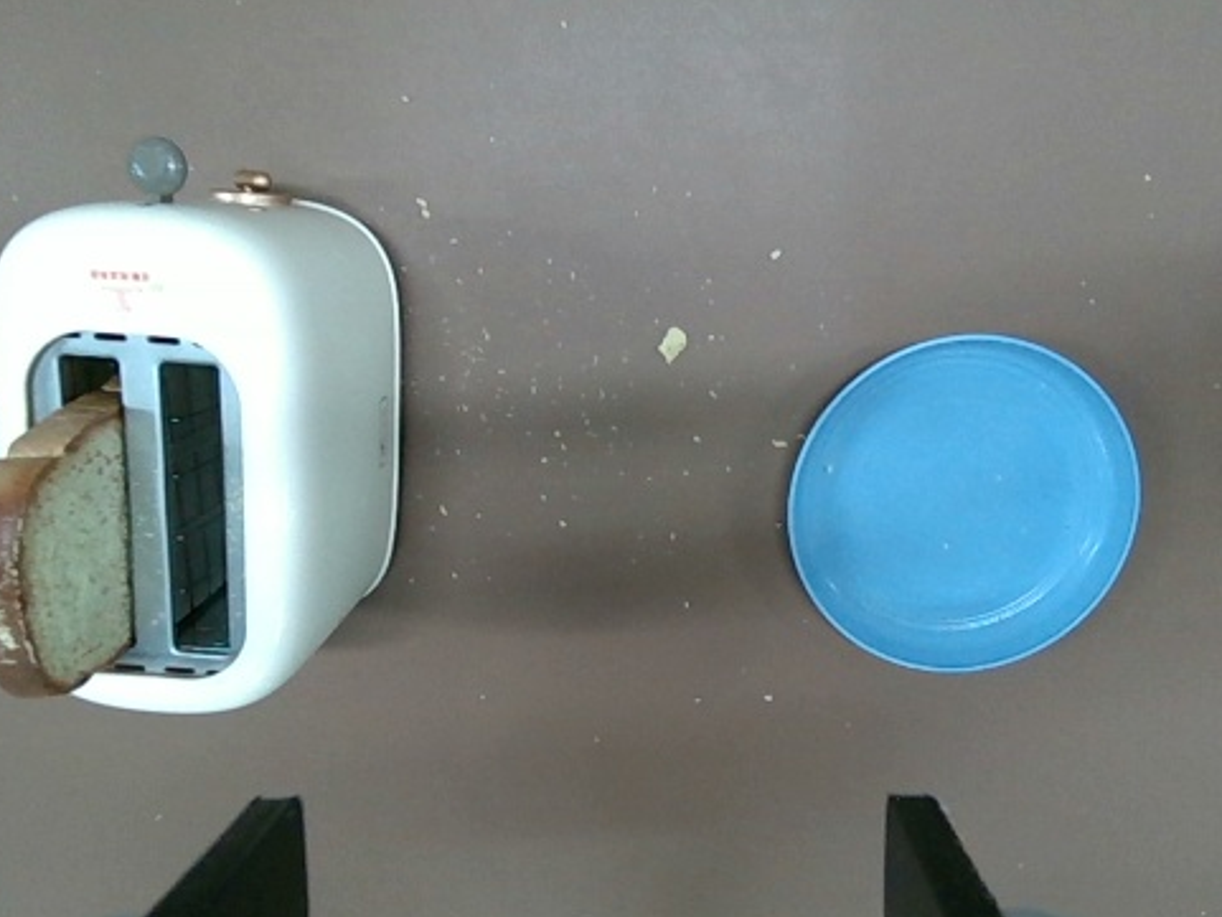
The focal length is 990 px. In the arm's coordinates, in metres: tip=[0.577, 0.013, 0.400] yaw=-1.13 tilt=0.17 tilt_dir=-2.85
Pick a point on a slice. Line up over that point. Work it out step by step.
Slice: at (47, 522)
Going straight down, the gripper lands at: (660, 370)
Offset right in the picture ≈ -0.222 m
Offset up in the picture ≈ -0.014 m
Picture right, in the arm's axes = (cos(yaw), sin(yaw)) = (cos(-1.13), sin(-1.13)) = (0.427, -0.904)
Picture up, in the arm's axes = (-sin(yaw), cos(yaw)) = (0.904, 0.427)
Move = offset right * picture right + offset up * picture up = -0.222 * (0.427, -0.904) + (-0.014) * (0.904, 0.427) = (-0.107, 0.195) m
Goal = tip + move = (0.577, 0.013) + (-0.107, 0.195) = (0.470, 0.208) m
Length of the move = sqrt((-0.107)^2 + 0.195^2) = 0.222 m
Already lined up (within 0.02 m)? 0.222 >= 0.02, so no
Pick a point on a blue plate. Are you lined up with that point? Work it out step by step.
Blue plate: at (966, 478)
Going straight down, the gripper lands at: (660, 370)
Offset right in the picture ≈ 0.175 m
Offset up in the picture ≈ -0.065 m
Picture right, in the arm's axes = (cos(yaw), sin(yaw)) = (cos(-1.13), sin(-1.13)) = (0.427, -0.904)
Picture up, in the arm's axes = (-sin(yaw), cos(yaw)) = (0.904, 0.427)
Move = offset right * picture right + offset up * picture up = 0.175 * (0.427, -0.904) + (-0.065) * (0.904, 0.427) = (0.016, -0.186) m
Goal = tip + move = (0.577, 0.013) + (0.016, -0.186) = (0.593, -0.173) m
Length of the move = sqrt(0.016^2 + (-0.186)^2) = 0.187 m
Lined up (within 0.02 m)? 0.187 >= 0.02, so no
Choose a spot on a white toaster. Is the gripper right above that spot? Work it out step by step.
White toaster: at (237, 308)
Going straight down, the gripper lands at: (660, 370)
Offset right in the picture ≈ -0.165 m
Offset up in the picture ≈ 0.057 m
Picture right, in the arm's axes = (cos(yaw), sin(yaw)) = (cos(-1.13), sin(-1.13)) = (0.427, -0.904)
Picture up, in the arm's axes = (-sin(yaw), cos(yaw)) = (0.904, 0.427)
Move = offset right * picture right + offset up * picture up = -0.165 * (0.427, -0.904) + 0.057 * (0.904, 0.427) = (-0.019, 0.173) m
Goal = tip + move = (0.577, 0.013) + (-0.019, 0.173) = (0.558, 0.186) m
Length of the move = sqrt((-0.019)^2 + 0.173^2) = 0.174 m
Lined up (within 0.02 m)? 0.174 >= 0.02, so no
